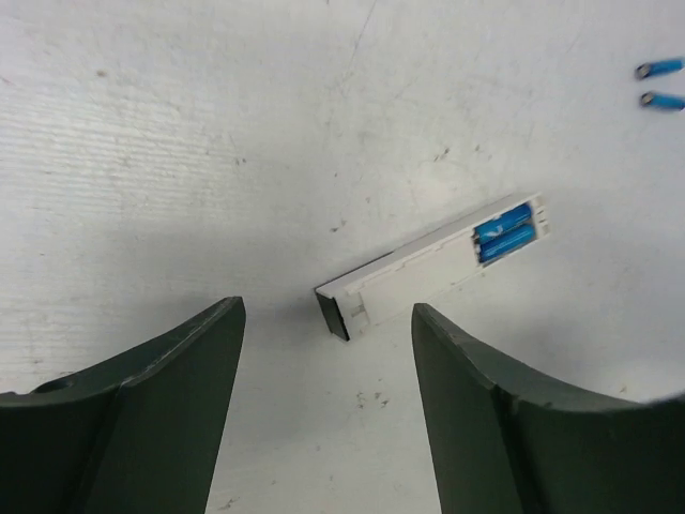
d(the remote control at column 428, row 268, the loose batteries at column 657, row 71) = 25.5 centimetres
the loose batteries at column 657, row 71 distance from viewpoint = 31.2 centimetres
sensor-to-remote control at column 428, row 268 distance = 22.5 centimetres
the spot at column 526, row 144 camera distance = 27.3 centimetres
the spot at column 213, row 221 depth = 19.9 centimetres
